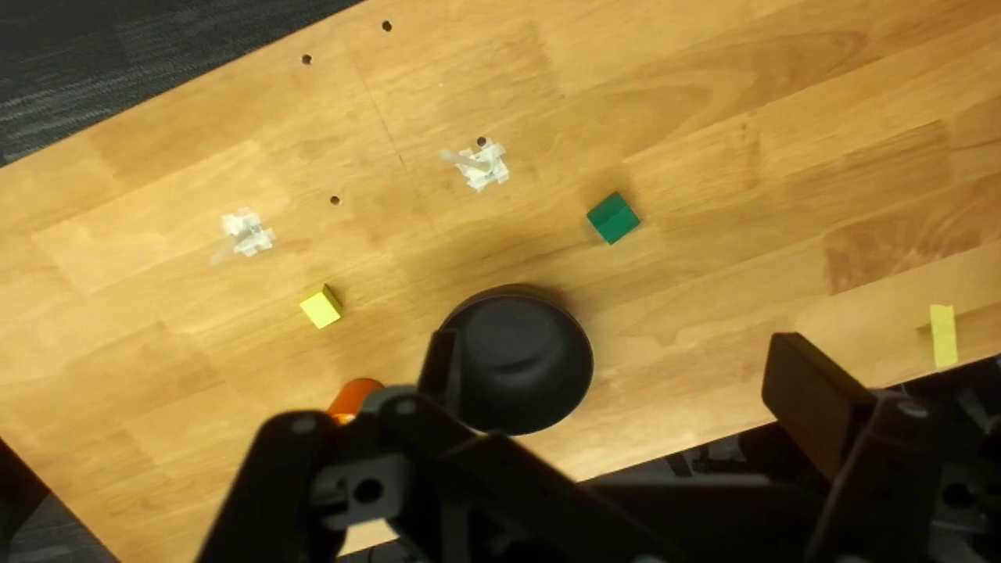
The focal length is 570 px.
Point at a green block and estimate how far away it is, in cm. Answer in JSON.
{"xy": [614, 218], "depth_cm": 55.3}
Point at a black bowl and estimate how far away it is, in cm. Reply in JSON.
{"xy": [523, 364], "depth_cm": 65.4}
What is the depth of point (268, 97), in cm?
53.8
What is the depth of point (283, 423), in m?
0.107
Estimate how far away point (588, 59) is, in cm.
52.4
